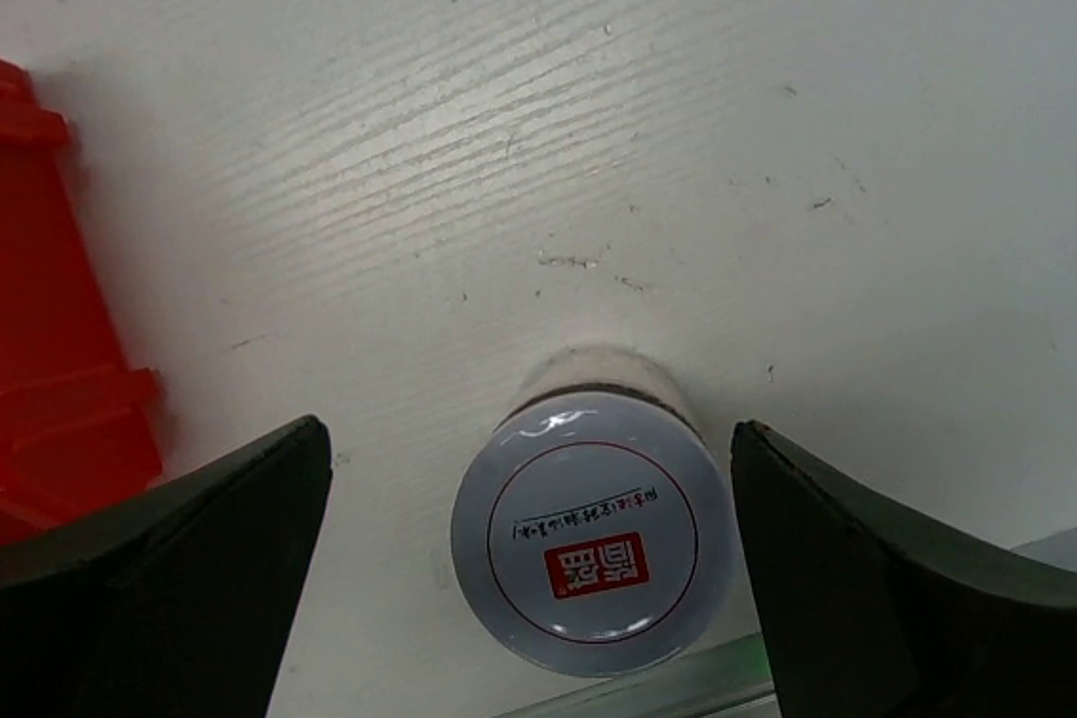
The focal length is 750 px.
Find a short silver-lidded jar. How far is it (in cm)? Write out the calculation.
Position in the image: (594, 536)
Endpoints: (547, 398), (637, 668)
Size in pixels = sqrt((637 - 547)^2 + (668 - 398)^2) = 285 px
Physical size ≈ 6.1 cm
Depth = focal length * physical size / size in pixels = 750 * 6.1 / 285 = 16.1 cm
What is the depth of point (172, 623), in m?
0.089
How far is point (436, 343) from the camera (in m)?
0.251
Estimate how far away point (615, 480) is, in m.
0.156
